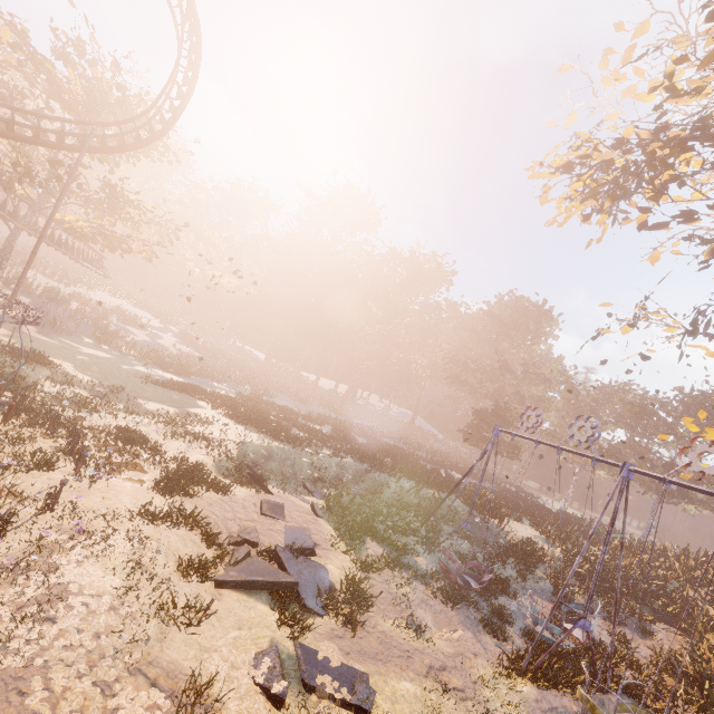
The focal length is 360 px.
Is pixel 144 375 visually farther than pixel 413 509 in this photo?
Yes

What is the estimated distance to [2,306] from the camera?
10922 mm

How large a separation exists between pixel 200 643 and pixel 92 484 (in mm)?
5662

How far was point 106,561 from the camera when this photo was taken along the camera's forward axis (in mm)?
7305

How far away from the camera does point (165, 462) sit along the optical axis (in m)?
13.6

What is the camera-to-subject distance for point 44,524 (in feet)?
25.3

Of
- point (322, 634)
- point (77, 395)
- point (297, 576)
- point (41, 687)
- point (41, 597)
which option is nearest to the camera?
point (41, 687)

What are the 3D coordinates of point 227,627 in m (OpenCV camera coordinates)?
(-2.64, 5.50, 7.26)

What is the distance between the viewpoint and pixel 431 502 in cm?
2256

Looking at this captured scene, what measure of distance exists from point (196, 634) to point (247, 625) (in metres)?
1.23

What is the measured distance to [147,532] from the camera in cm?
883

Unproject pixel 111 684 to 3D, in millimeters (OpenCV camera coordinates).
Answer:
(-3647, 4855, 5293)

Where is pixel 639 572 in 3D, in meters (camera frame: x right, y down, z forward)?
(16.02, 12.23, 20.22)

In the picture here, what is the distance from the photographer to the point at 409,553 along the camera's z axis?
14.6 meters

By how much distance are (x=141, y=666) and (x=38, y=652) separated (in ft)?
4.83

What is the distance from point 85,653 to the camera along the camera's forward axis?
214 inches

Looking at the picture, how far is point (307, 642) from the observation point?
7.68 meters

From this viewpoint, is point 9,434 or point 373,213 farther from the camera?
point 373,213

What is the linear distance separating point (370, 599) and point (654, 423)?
48.1 m

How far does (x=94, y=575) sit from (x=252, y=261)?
58.8 meters

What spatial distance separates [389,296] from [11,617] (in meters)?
74.1

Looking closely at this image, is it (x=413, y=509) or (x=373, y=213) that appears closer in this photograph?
(x=413, y=509)

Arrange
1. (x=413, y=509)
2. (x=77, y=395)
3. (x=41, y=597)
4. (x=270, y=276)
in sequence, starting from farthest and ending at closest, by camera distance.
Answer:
(x=270, y=276)
(x=413, y=509)
(x=77, y=395)
(x=41, y=597)
